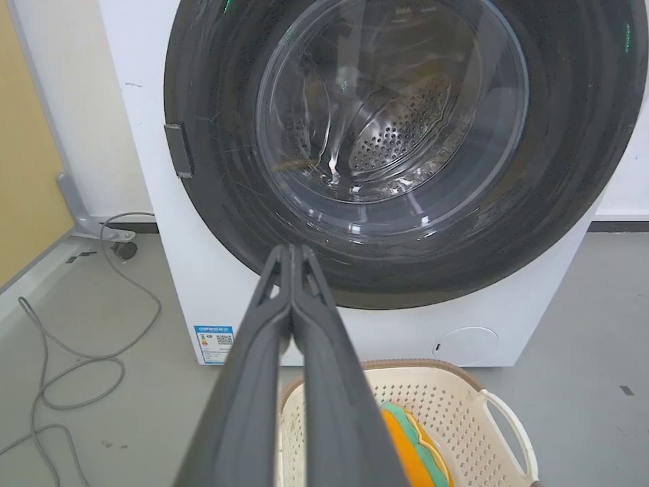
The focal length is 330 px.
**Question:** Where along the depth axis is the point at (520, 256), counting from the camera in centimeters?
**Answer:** 43.5cm

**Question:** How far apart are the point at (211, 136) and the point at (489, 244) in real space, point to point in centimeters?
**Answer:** 36.9cm

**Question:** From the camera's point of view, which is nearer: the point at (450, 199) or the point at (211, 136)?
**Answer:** the point at (211, 136)

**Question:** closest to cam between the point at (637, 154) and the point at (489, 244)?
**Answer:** the point at (489, 244)

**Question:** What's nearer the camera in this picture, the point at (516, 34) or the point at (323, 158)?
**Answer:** the point at (516, 34)

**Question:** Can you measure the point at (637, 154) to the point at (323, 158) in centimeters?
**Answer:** 104.6cm

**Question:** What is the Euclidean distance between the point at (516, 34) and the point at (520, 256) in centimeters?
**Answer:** 25.5cm

